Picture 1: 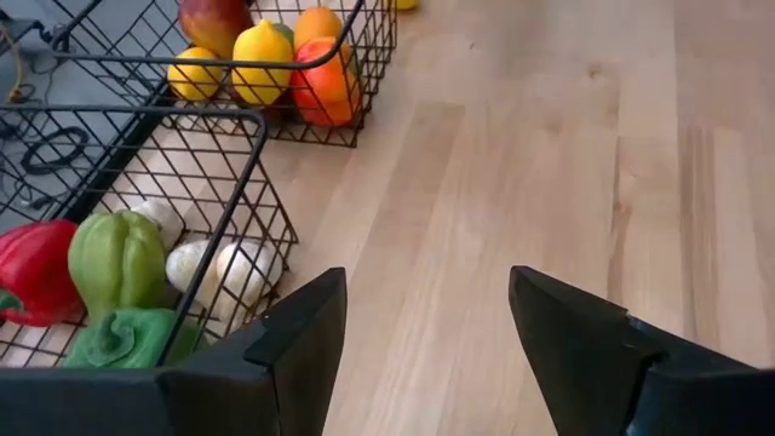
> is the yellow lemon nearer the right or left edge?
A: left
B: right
A
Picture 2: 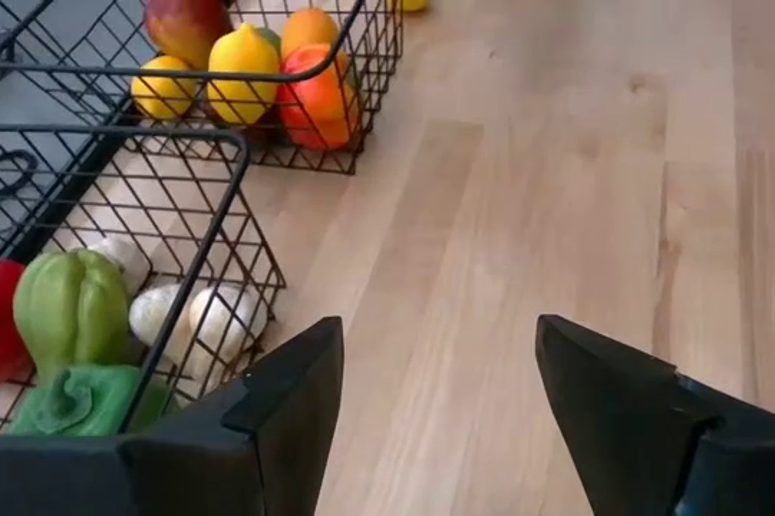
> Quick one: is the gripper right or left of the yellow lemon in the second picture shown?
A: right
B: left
A
